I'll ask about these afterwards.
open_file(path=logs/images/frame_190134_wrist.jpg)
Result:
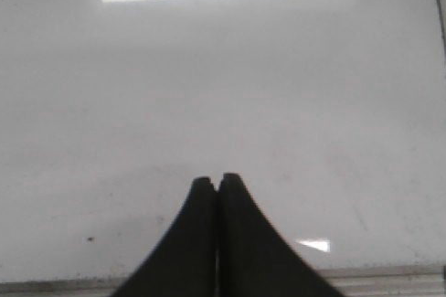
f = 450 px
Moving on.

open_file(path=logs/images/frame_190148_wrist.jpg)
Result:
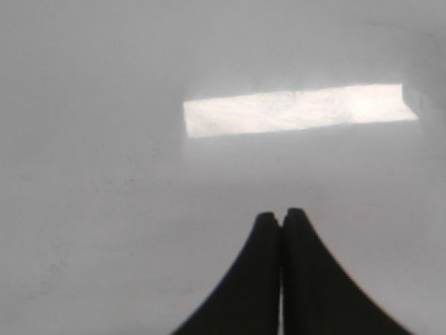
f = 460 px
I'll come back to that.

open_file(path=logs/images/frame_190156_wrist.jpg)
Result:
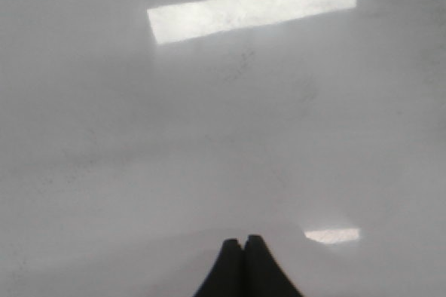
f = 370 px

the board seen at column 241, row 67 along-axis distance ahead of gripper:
5 centimeters
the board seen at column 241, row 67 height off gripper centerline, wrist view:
up 6 centimeters
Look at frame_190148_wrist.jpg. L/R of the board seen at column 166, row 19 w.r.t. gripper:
left
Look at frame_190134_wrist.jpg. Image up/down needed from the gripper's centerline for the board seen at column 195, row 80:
up
